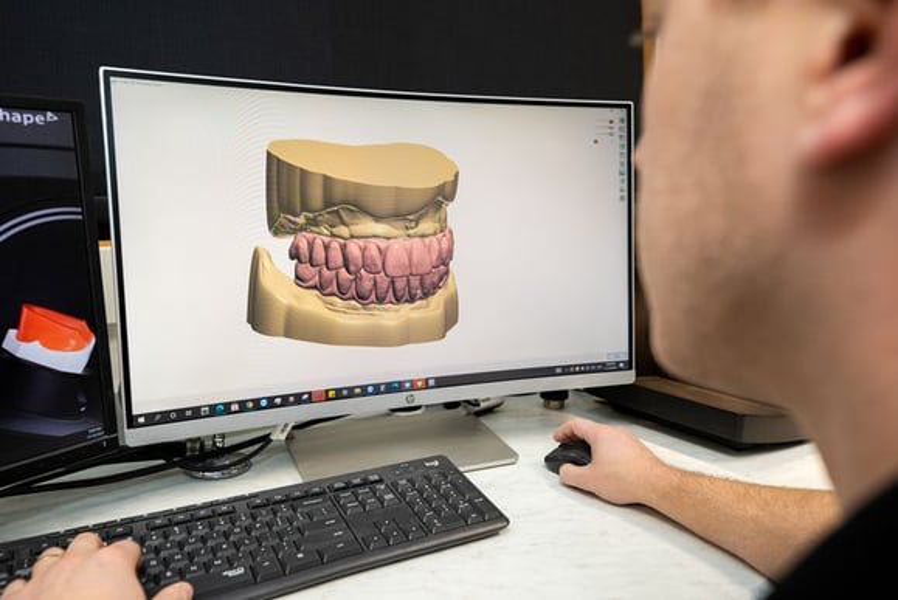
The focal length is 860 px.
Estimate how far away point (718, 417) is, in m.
0.971
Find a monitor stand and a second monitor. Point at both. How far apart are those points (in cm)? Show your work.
Monitor stand: at (397, 442), depth ~ 100.0 cm
Second monitor: at (359, 250), depth ~ 92.9 cm
Difference in the image plane ~ 22.2 cm
Depth difference = 100.0 - 92.9 = 7.1 cm
Straight-line distance = sqrt(difference in the image plane**2 + depth difference**2) = sqrt(22.2**2 + 7.1**2) = 23.3 cm
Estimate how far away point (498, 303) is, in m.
0.994
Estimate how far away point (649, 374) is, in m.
1.110
